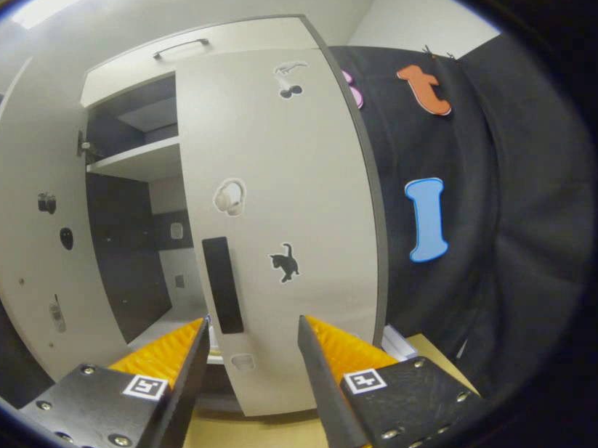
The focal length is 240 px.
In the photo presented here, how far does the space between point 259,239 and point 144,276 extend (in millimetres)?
404

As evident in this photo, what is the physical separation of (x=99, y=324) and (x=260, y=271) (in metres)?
0.334

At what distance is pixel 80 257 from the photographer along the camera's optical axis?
26.6 centimetres

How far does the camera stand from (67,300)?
210mm

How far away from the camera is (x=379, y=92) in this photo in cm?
66.2

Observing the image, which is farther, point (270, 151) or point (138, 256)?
point (138, 256)

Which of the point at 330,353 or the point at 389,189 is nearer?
the point at 330,353

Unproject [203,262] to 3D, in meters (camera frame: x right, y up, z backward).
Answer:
(-0.129, -0.061, -0.296)

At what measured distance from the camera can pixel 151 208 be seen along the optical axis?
0.578 m

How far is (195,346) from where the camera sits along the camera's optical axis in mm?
97

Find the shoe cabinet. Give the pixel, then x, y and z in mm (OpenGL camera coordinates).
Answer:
[131, 168], at (-343, 137, -382)

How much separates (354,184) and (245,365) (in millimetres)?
372

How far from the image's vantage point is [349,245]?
12.60 inches

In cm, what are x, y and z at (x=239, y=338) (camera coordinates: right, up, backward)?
(-8.5, -20.6, -31.9)

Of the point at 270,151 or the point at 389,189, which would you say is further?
the point at 389,189

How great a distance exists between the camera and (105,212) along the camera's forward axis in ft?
1.189

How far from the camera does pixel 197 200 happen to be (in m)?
0.303

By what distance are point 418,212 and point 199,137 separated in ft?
2.145
